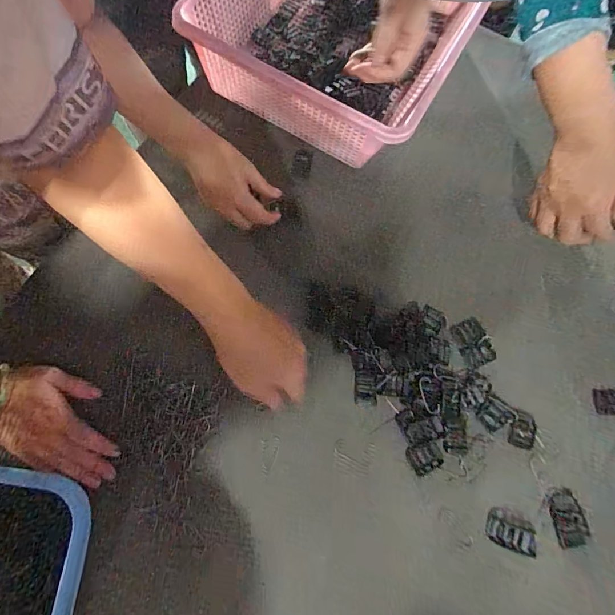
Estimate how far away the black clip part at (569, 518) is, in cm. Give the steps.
Opposite edges: (558, 487), (577, 548)
Physical size ≈ 6.8 cm
Size in pixels = √((577 - 558)² + (548 - 487)²) = 64 px
Focal length ≈ 390 px
Depth = focal length · physical size / size in pixels = 390 · 6.8 / 64 = 41.4 cm
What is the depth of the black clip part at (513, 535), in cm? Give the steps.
Opposite edges: (485, 523), (537, 543)
Physical size ≈ 5.9 cm
Size in pixels = √((537 - 485)² + (543 - 523)²) = 56 px
Depth = focal length · physical size / size in pixels = 390 · 5.9 / 56 = 41.1 cm
